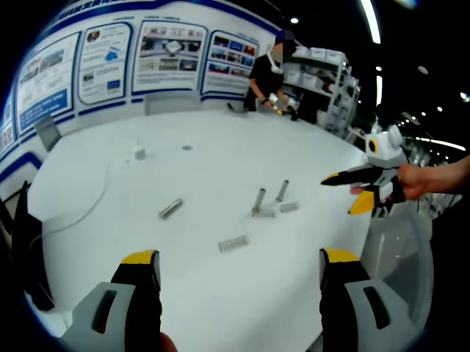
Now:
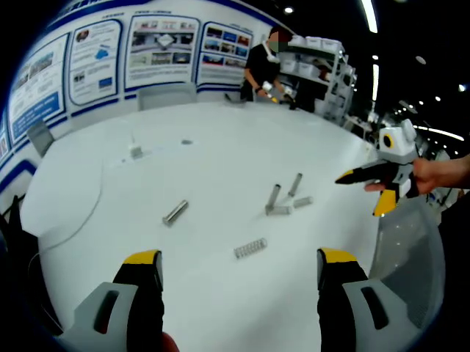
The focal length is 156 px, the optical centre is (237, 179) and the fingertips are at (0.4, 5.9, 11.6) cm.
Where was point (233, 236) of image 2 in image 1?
[220, 232]
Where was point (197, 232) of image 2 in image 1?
[189, 227]
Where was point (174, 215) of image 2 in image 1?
[169, 211]
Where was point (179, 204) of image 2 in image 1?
[174, 202]
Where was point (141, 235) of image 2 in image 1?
[138, 227]
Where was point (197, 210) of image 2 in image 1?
[191, 208]
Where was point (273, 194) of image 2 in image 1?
[259, 197]
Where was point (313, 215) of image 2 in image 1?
[298, 219]
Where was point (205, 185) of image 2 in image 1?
[200, 186]
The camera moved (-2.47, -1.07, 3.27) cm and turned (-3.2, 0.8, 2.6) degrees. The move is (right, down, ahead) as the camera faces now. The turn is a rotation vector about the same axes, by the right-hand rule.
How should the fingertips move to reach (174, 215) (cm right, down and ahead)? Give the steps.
Match in image 1: (169, 211)
Lens distortion: small
Without the rotation = (169, 211) rotated by (3.2, -0.8, -2.6) degrees = (168, 205)
Disparity in y = 205 - 215 = -10 px
Pixels from centre = 205 - 179 = 26 px
Depth = (focal length * move down - pixels from centre * move ahead) / disparity = (156 * (-1.07) - 26 * 3.27) / (-10) = (-166.92 - 85.02) / (-10) = -251.94 / (-10) = 25.2 cm
Right of the camera ≈ -11.0 cm
Down from the camera ≈ 6.4 cm
Offset = (right, down, depth) - fingertips = (-11.0, 6.4, 25.2) - (0.4, 5.9, 11.6) = (-11.4, 0.5, 13.6) cm
Between the fingers? no
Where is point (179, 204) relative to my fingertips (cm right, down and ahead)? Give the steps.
Match in image 1: (174, 202)
Lens distortion: small
Without the rotation = (174, 202) rotated by (3.2, -0.8, -2.6) degrees = (173, 196)
Disparity in y = 196 - 204 = -8 px, too small to triangulate
Depth by eye ≈ 26.3 cm
Right of the camera ≈ -10.4 cm
Down from the camera ≈ 4.5 cm
Offset = (right, down, depth) - fingertips = (-10.4, 4.5, 26.3) - (0.4, 5.9, 11.6) = (-10.8, -1.4, 14.7) cm
Between the fingers? no
